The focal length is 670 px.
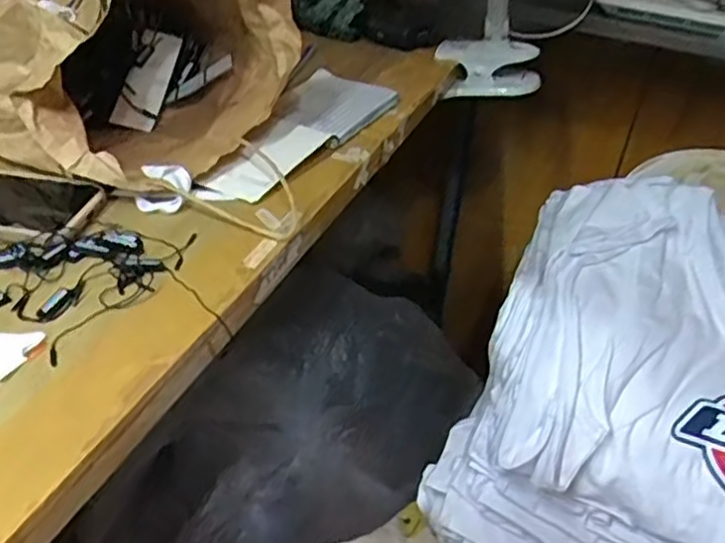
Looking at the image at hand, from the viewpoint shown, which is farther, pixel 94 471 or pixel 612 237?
pixel 612 237

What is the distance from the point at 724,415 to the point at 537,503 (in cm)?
19.9

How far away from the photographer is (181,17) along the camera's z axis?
2.254ft

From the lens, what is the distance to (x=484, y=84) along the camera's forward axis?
2.865 feet

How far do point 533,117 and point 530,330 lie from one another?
0.509 meters

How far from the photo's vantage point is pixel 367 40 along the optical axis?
89.1cm

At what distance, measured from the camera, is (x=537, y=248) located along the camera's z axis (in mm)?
803

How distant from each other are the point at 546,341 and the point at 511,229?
0.636 meters

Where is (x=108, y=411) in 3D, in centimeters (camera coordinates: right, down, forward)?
(-13.7, 7.5, 36.2)

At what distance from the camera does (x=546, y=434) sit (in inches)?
24.34

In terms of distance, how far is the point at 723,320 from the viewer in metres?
0.730

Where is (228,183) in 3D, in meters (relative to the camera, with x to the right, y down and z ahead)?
(-0.111, -0.073, 0.556)

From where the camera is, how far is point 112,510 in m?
0.885

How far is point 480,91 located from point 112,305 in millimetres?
615

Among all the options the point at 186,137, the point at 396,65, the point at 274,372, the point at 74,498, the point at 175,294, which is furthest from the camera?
the point at 274,372

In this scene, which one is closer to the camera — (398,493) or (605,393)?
(605,393)

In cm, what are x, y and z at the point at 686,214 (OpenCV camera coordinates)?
(37.0, -6.5, 76.5)

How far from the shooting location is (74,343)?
0.400 metres

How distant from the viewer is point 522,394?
0.644m

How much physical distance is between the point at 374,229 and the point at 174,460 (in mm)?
559

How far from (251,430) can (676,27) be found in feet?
2.520

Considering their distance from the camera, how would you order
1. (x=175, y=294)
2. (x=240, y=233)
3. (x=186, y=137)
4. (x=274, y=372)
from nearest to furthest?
(x=175, y=294) < (x=240, y=233) < (x=186, y=137) < (x=274, y=372)

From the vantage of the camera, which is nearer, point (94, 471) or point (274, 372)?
point (94, 471)
